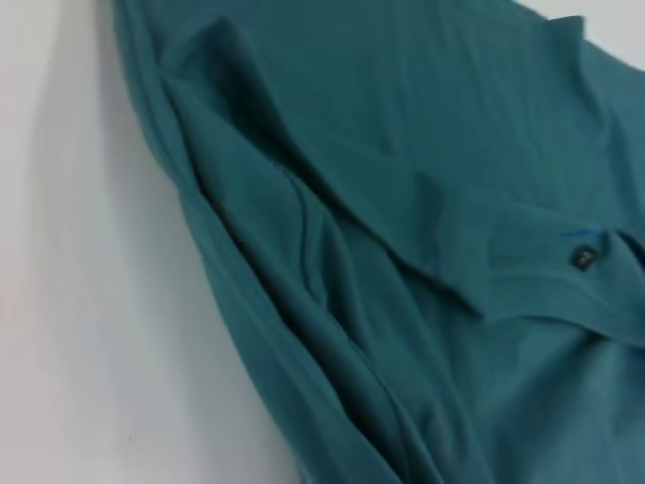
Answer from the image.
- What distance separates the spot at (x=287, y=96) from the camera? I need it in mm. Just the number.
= 311
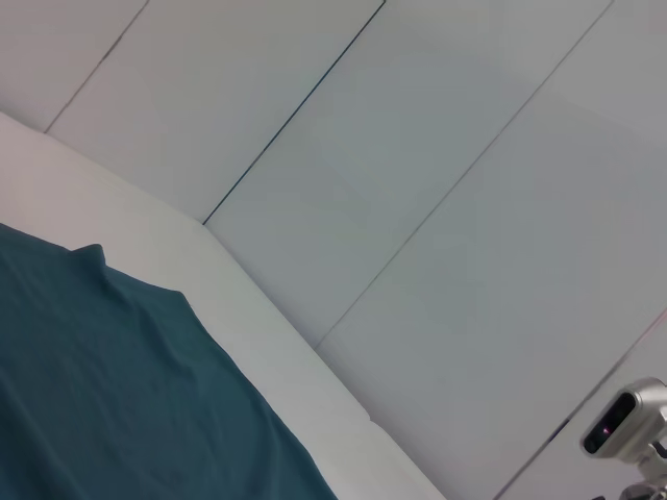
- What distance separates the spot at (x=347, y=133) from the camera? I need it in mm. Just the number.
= 1238
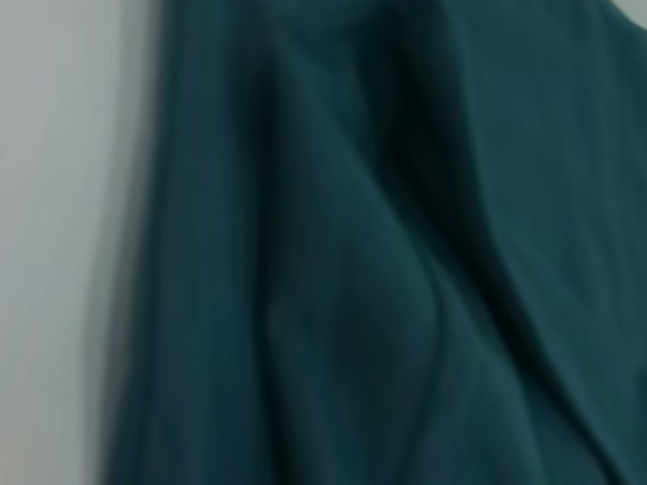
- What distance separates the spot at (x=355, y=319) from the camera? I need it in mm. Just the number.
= 266
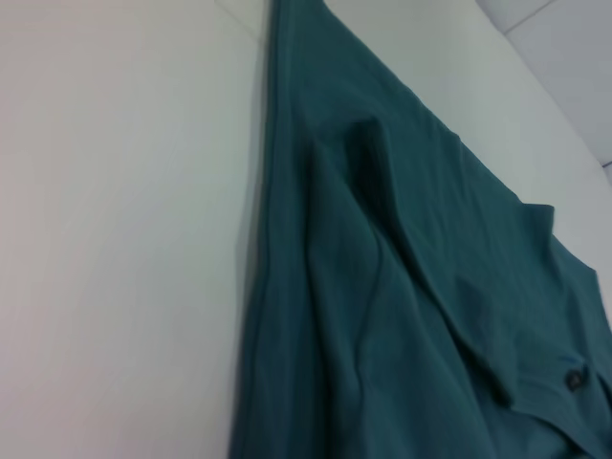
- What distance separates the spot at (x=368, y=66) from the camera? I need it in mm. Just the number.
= 450
